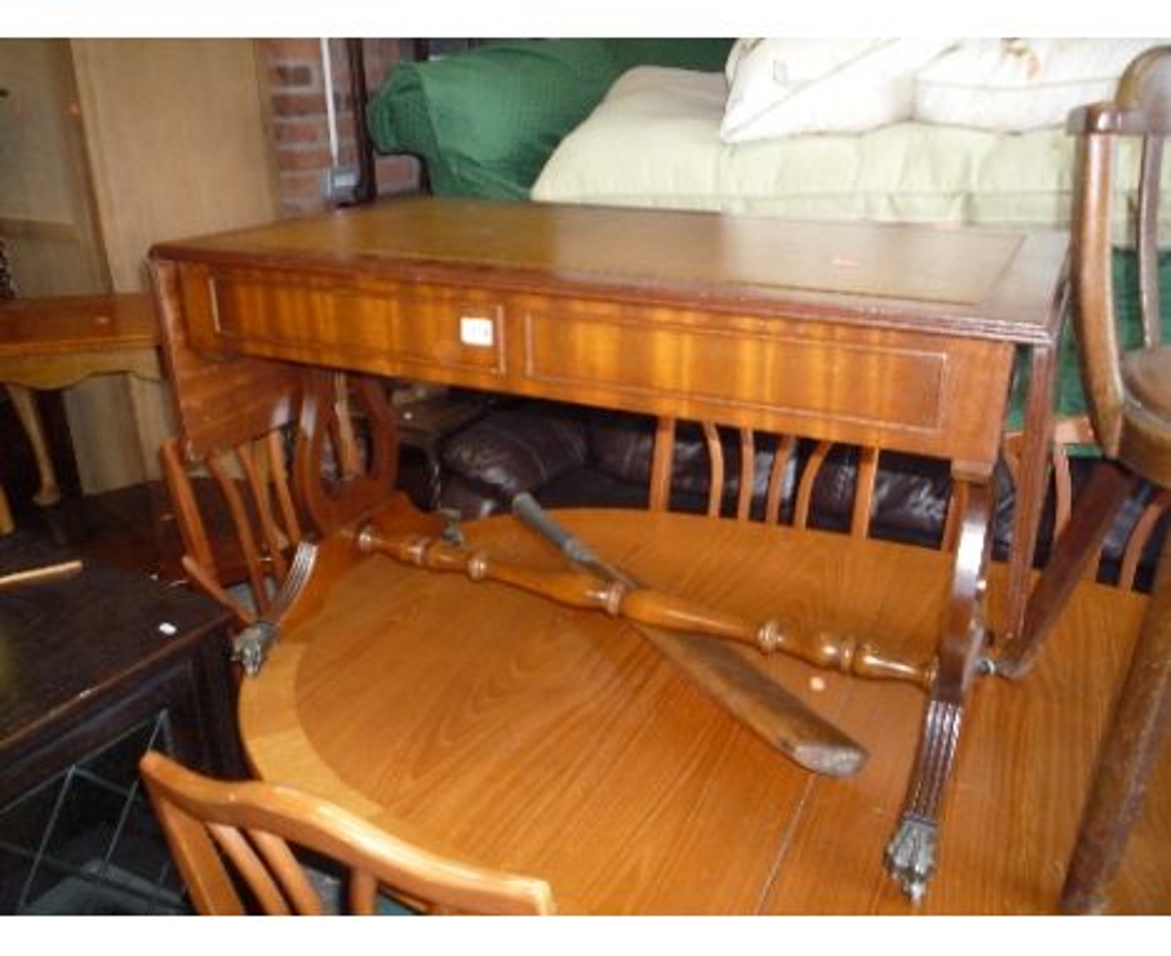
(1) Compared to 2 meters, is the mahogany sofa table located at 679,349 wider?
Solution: No
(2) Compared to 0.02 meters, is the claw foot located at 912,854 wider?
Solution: Yes
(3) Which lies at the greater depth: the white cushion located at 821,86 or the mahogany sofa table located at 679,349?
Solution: The white cushion
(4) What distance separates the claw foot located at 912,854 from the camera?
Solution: 1.33 meters
